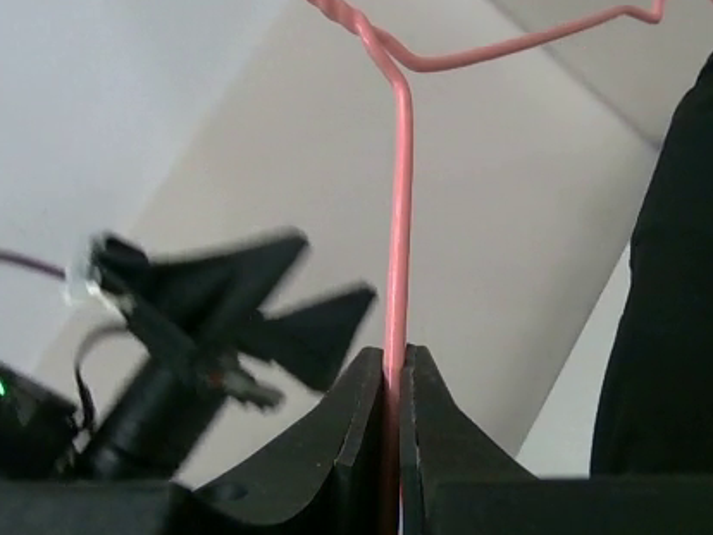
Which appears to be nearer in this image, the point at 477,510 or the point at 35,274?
the point at 477,510

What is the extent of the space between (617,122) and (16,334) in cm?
81.1

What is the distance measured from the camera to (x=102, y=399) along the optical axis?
756mm

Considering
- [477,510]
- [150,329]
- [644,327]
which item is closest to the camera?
[477,510]

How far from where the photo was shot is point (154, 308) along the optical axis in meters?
0.381

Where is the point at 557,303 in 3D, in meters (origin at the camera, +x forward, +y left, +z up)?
(0.977, -0.295, -0.053)

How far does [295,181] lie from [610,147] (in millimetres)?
489

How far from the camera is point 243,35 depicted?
0.811 m

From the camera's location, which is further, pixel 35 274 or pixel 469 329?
pixel 469 329

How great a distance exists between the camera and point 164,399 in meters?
0.399

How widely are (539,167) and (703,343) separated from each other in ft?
2.578

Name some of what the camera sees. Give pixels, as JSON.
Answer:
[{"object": "hanger", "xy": [400, 198]}]

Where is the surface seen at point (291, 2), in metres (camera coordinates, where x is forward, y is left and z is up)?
(0.855, 0.079, 0.329)

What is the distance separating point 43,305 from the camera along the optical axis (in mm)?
753

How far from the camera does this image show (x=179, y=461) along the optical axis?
41.3 cm

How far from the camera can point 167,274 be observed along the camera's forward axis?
39.1 centimetres

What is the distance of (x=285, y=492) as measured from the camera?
73mm

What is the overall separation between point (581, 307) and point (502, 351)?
14.9cm
